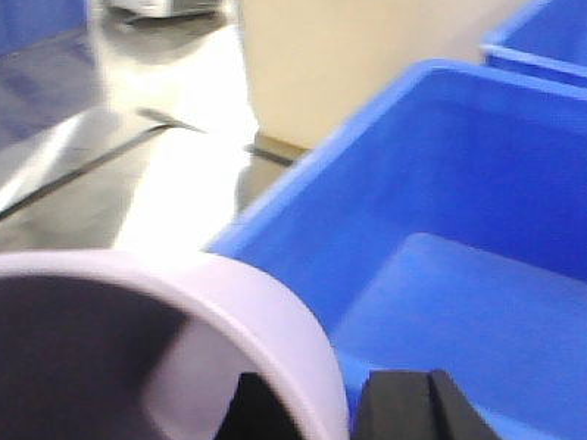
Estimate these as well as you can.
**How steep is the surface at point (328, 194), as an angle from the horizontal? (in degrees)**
89

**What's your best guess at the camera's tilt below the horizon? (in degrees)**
36

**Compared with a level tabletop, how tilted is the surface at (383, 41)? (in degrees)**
86

